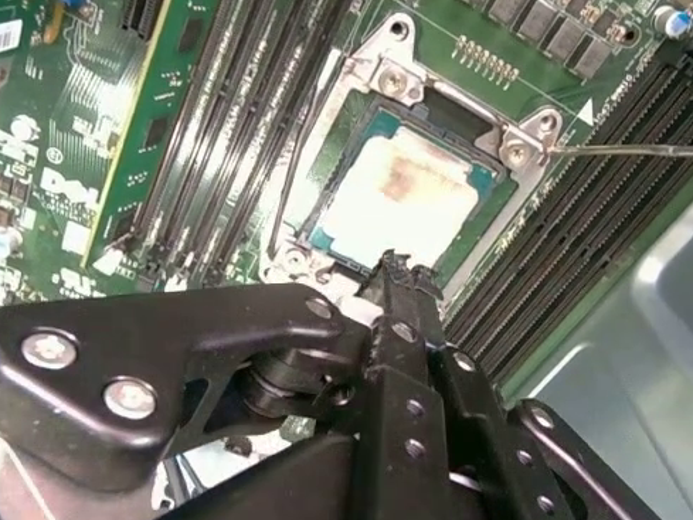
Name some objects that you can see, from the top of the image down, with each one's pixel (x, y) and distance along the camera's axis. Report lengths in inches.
- blue capacitor: [673, 23]; 6.2 in
- white plastic connector: [364, 312]; 5.4 in

